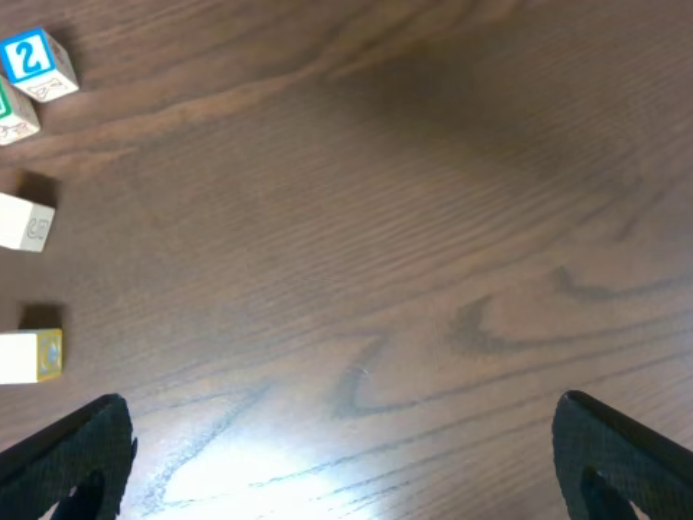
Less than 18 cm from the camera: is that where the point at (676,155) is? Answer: No.
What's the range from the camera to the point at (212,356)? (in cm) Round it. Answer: 31 cm.
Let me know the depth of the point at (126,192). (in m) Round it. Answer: 0.31 m.
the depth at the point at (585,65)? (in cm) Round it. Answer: 34 cm.
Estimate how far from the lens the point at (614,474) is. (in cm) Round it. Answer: 7 cm.
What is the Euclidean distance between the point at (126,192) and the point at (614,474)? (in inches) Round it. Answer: 13 in.
